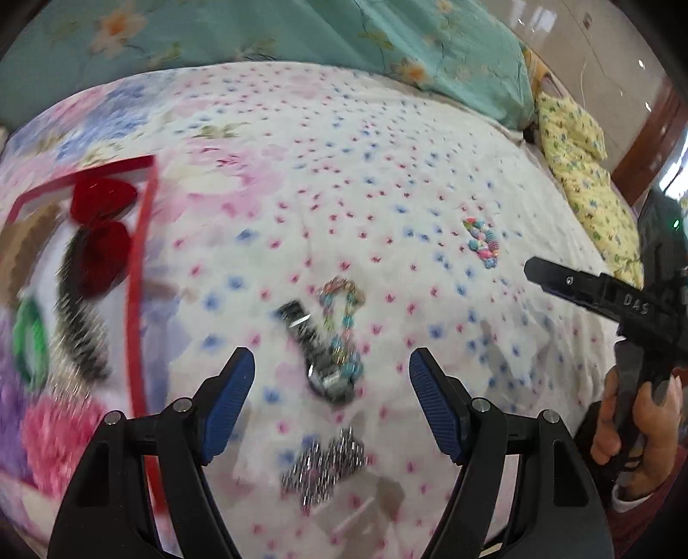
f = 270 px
What's the distance from my viewpoint to the spot at pixel [505, 271]? Round it. Answer: Approx. 24cm.
From the camera, how far is the spot at pixel [220, 218]? Round it. Answer: Approx. 21cm.
How much deeper does the spot at pixel [429, 339] sit in the image than the spot at pixel [186, 458]? Round it. Answer: Approx. 14cm.
does the spot at pixel [455, 210] sit further than 20cm away from the lens Answer: Yes.
